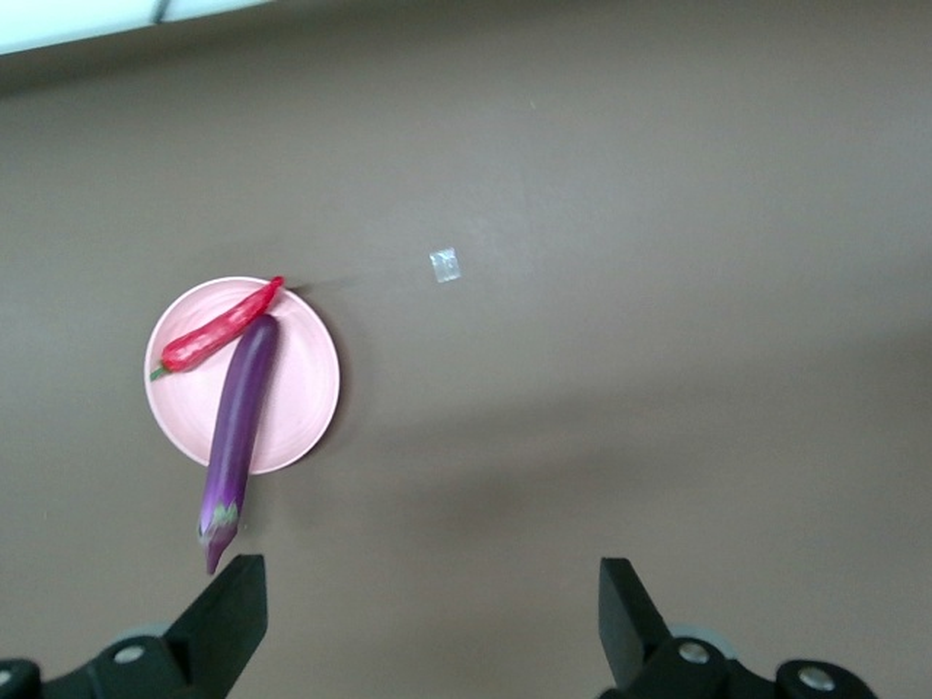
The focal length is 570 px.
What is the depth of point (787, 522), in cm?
56.4
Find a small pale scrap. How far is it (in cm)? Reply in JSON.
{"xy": [446, 265], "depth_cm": 56.2}
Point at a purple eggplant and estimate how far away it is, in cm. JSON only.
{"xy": [238, 421], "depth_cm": 53.4}
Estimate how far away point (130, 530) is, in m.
0.605
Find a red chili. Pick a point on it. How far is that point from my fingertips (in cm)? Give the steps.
Where the fingertips would meet: at (435, 569), depth ≈ 16.4 cm
Red chili: at (219, 332), depth ≈ 55.7 cm
Ahead = object depth - fingertip depth = 55.7 - 16.4 = 39.3 cm
Right of the fingertips ≈ -23.9 cm
Down from the fingertips ≈ -8.5 cm
Straight-line distance = sqrt(ahead^2 + right^2 + down^2) = sqrt(39.3^2 + (-23.9)^2 + (-8.5)^2) = 46.8 cm
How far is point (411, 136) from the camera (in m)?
0.554
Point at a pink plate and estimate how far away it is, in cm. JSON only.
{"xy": [305, 388], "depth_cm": 57.4}
